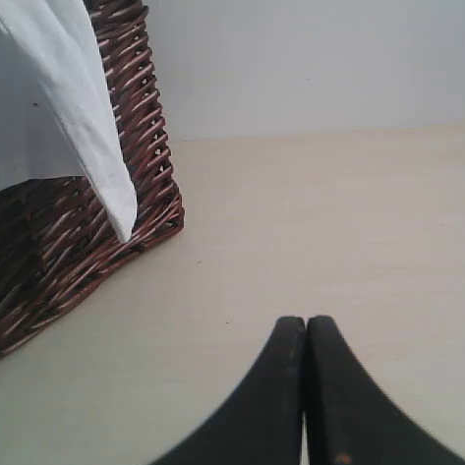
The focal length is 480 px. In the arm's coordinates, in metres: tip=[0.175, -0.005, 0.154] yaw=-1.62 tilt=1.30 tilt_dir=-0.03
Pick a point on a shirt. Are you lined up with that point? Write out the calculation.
Shirt: at (75, 109)
Where the gripper would land if it went straight down: below the image
Offset right in the image ≈ -0.120 m
Offset up in the image ≈ 0.163 m
Image right, in the arm's axes = (cos(yaw), sin(yaw)) = (cos(-1.62), sin(-1.62)) = (-0.049, -0.999)
Image up, in the arm's axes = (-sin(yaw), cos(yaw)) = (0.999, -0.049)
Move = offset right × image right + offset up × image up = -0.120 × (-0.049, -0.999) + 0.163 × (0.999, -0.049) = (0.169, 0.112) m
Target = tip + move = (0.175, -0.005) + (0.169, 0.112) = (0.344, 0.107) m
Distance to move = √(0.169² + 0.112²) = 0.203 m
Lined up (within 0.02 m)? 0.203 ≥ 0.02, so no
